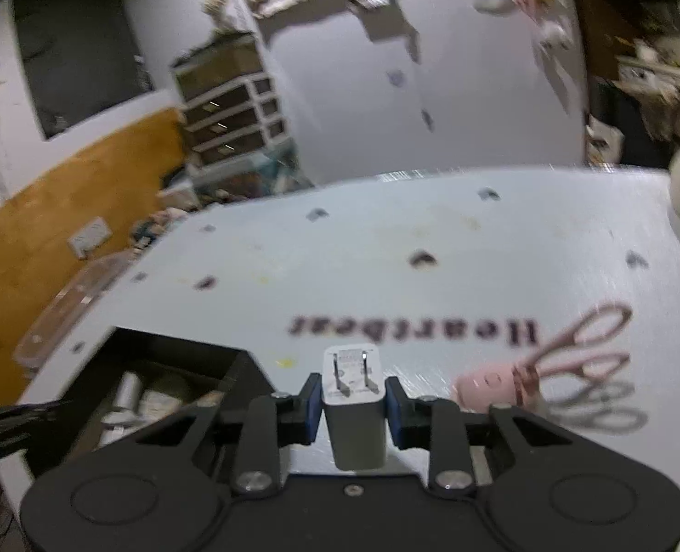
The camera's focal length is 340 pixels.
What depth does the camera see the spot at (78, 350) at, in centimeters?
42.8
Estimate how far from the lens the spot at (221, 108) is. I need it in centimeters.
110.3
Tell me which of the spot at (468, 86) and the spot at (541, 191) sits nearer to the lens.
spot at (541, 191)
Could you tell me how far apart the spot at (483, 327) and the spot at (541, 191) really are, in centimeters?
27.4
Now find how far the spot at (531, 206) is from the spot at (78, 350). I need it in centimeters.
70.3
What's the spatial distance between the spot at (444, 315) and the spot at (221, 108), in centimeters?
117.9
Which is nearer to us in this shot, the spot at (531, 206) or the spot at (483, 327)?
spot at (483, 327)
